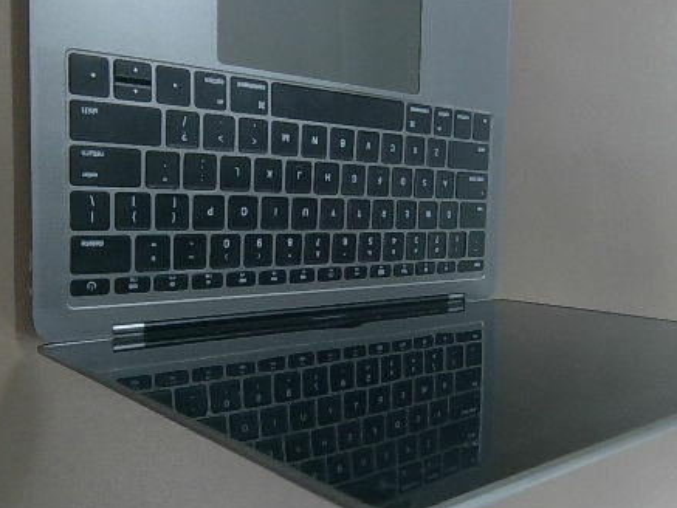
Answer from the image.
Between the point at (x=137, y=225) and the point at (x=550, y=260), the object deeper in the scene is the point at (x=550, y=260).
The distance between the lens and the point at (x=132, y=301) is 316 millimeters.
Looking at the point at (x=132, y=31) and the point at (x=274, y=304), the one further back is the point at (x=274, y=304).
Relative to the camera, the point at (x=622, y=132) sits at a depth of 596 millimeters.
